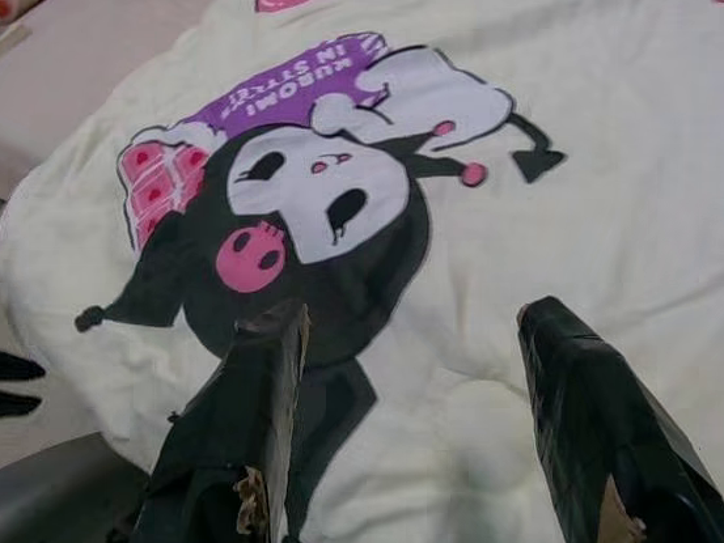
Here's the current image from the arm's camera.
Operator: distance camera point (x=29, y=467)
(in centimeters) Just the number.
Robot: 38.5
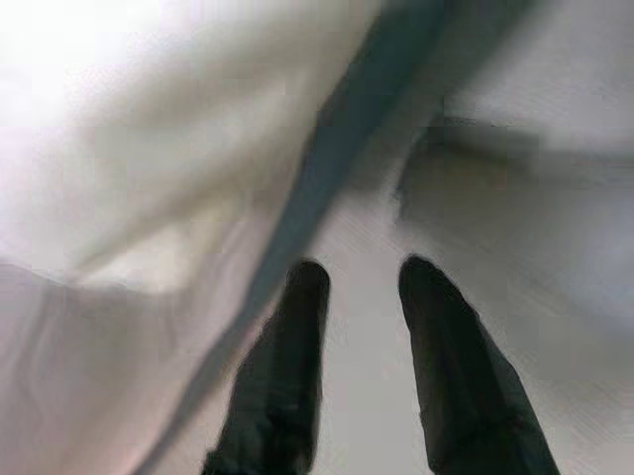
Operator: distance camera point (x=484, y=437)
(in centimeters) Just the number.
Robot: 6.3
